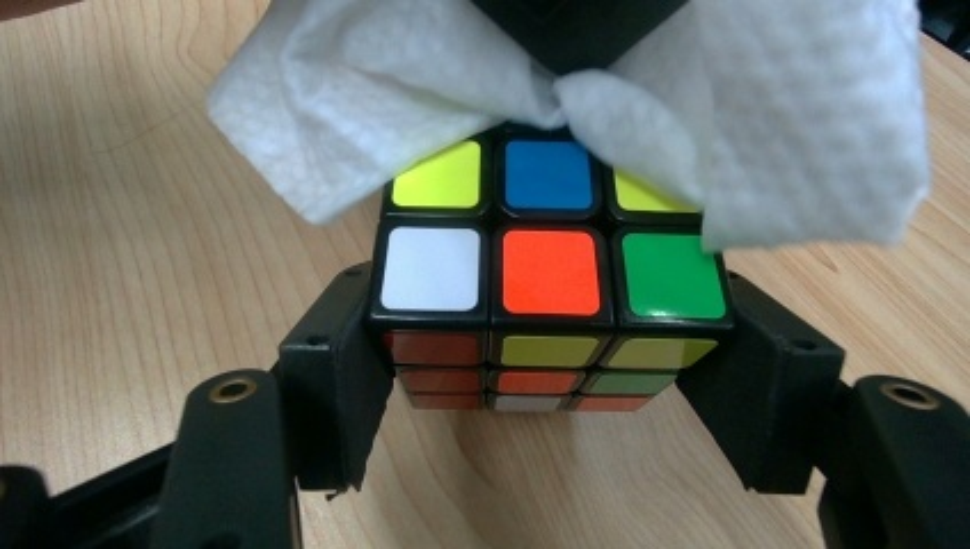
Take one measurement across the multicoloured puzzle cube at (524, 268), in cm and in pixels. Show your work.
True size: about 5.4 cm
Edge pixels: (374, 268), (724, 268)
Apparent size = 724 - 374 = 350 px
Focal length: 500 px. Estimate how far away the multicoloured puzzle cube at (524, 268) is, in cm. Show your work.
Distance from the camera = focal length * true size / apparent size = 500 * 5.4 / 350 = 7.7 cm
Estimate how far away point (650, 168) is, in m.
0.078
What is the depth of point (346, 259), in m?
0.171
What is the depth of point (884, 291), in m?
0.184
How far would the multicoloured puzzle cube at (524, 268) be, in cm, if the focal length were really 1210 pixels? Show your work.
Distance from the camera = focal length * true size / apparent size = 1210 * 5.4 / 350 = 18.7 cm
